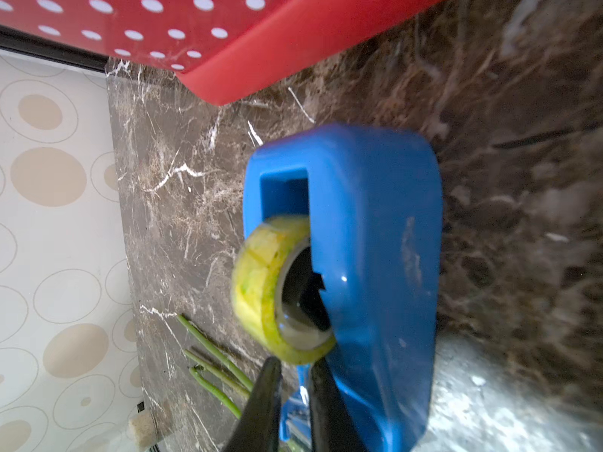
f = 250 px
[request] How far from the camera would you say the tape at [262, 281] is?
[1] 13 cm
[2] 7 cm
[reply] 2
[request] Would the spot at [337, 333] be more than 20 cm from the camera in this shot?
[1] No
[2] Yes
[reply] 1
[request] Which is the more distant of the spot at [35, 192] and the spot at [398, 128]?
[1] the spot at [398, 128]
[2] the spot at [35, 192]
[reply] 2
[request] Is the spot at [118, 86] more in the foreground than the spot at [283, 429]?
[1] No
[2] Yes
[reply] 1
